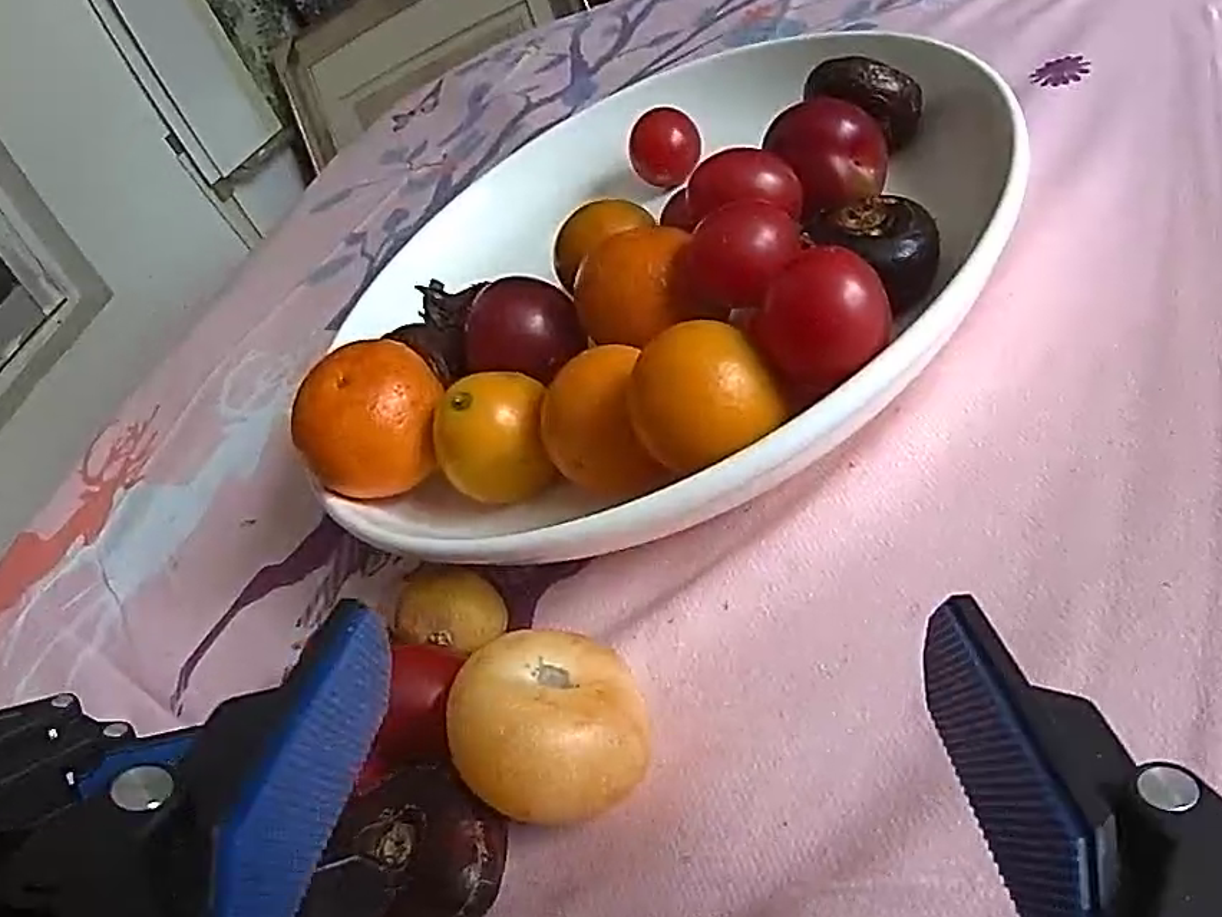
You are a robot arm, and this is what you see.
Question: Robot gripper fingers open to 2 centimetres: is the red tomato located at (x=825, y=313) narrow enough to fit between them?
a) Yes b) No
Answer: b

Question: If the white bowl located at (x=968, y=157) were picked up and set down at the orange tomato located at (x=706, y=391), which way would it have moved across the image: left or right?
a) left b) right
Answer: a

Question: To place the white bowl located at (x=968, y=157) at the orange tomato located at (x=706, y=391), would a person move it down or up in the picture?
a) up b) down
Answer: b

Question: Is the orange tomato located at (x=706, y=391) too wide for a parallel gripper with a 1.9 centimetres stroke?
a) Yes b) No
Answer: a

